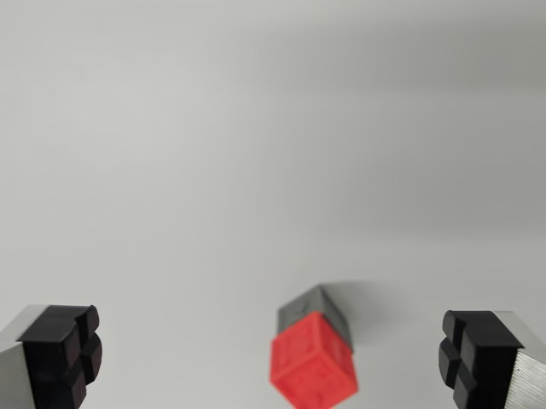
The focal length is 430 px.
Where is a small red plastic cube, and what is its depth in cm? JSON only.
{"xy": [313, 360], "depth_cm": 35.1}
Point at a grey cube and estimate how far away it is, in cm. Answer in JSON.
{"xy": [301, 310], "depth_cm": 42.6}
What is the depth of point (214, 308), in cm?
45.9
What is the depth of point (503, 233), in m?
0.423
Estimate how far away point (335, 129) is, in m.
0.395
